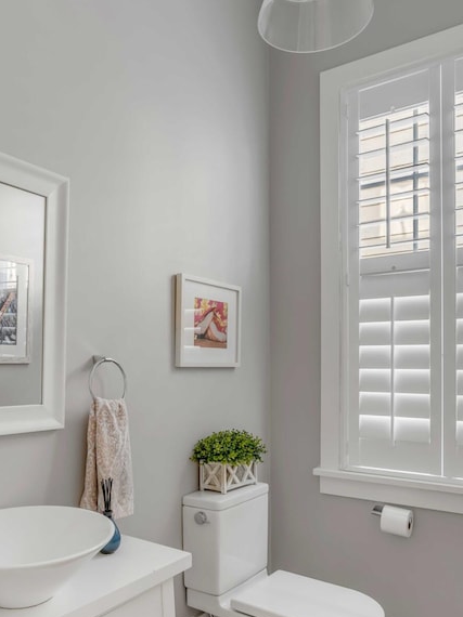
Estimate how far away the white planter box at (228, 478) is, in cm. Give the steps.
Opposite edges: (198, 478), (257, 478)
Physical size: about 22.8 cm
Apparent size = 257 - 198 = 59 px
Focal length: about 550 px
Distance = focal length * physical size / apparent size = 550 * 22.8 / 59 = 212.5 cm
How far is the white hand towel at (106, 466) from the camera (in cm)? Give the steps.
Opposite edges: (124, 399), (114, 517)
Physical size: about 35.3 cm
Apparent size = sqrt((124 - 114)^2 + (517 - 399)^2) = 118 px
Distance = focal length * physical size / apparent size = 550 * 35.3 / 118 = 164.5 cm
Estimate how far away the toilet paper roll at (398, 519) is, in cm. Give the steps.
Opposite edges: (380, 518), (413, 524)
Physical size: about 13.7 cm
Apparent size = sqrt((413 - 380)^2 + (524 - 518)^2) = 34 px
Distance = focal length * physical size / apparent size = 550 * 13.7 / 34 = 221.6 cm
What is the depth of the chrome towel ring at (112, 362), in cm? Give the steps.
Opposite edges: (93, 356), (93, 396)
Physical size: about 12.7 cm
Apparent size = 396 - 356 = 40 px
Distance = focal length * physical size / apparent size = 550 * 12.7 / 40 = 174.6 cm
